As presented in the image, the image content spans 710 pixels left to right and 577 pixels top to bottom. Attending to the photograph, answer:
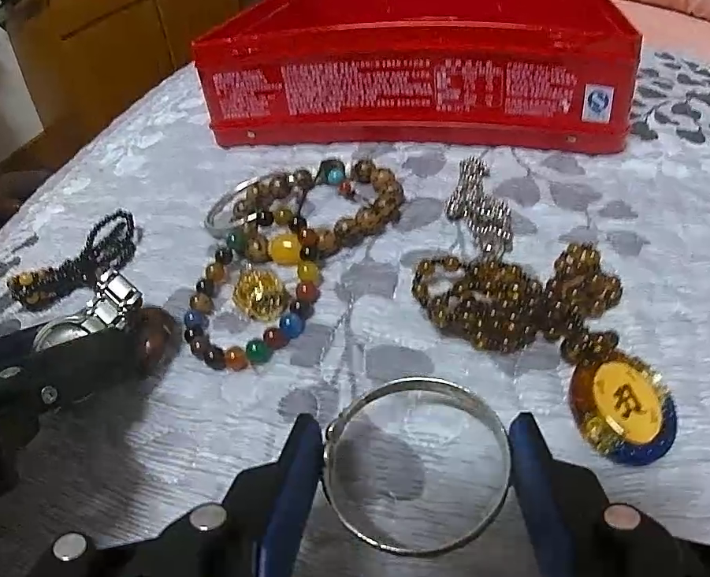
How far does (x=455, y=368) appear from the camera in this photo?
0.150m

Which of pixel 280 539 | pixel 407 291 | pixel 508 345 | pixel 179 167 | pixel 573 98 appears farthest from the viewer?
pixel 179 167

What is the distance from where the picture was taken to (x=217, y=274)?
190 mm

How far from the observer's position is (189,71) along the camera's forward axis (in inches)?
16.60

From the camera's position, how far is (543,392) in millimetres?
138

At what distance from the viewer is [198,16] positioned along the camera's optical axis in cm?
150.8

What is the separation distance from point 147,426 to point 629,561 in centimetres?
14.6

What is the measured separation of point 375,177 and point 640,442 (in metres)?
0.158

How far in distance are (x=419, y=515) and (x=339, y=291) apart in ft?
0.294

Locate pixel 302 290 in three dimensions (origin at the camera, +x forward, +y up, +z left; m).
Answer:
(0.177, -0.001, 0.019)

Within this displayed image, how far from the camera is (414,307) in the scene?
17.1 cm

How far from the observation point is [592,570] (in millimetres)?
60

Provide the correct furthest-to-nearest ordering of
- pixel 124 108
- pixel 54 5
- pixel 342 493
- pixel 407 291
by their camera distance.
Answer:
pixel 124 108
pixel 54 5
pixel 407 291
pixel 342 493

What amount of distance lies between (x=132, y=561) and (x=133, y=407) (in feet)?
0.318

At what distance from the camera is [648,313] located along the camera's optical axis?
0.150 metres

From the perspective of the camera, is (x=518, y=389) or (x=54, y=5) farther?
(x=54, y=5)

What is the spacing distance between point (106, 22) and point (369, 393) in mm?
1622

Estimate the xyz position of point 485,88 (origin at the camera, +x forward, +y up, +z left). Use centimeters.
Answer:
(21.9, 9.9, -6.2)

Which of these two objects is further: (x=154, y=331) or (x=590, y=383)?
(x=154, y=331)

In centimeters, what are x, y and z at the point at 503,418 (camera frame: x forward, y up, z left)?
(13.5, -3.8, -4.3)

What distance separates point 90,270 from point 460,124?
19.7cm

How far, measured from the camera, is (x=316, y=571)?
0.362 ft
